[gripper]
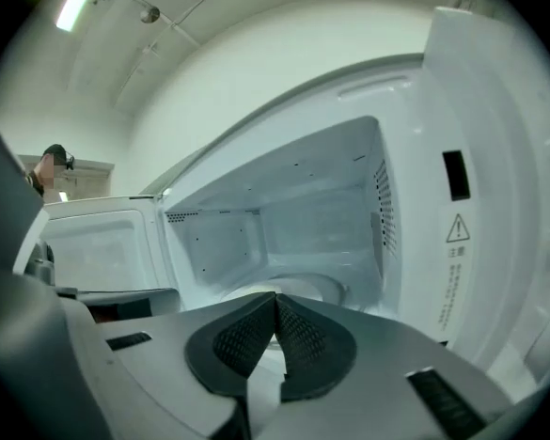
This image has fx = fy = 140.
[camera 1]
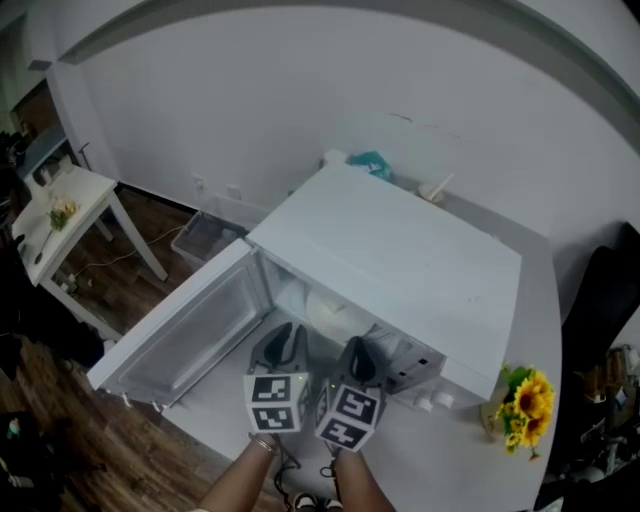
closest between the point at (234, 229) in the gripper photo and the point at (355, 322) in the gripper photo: point at (355, 322) in the gripper photo
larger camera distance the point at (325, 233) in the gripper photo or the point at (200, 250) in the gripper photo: point at (325, 233) in the gripper photo
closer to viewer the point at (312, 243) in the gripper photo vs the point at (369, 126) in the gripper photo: point at (369, 126) in the gripper photo
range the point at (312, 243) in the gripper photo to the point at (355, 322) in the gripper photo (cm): 30.8
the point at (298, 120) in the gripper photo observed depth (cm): 7.3
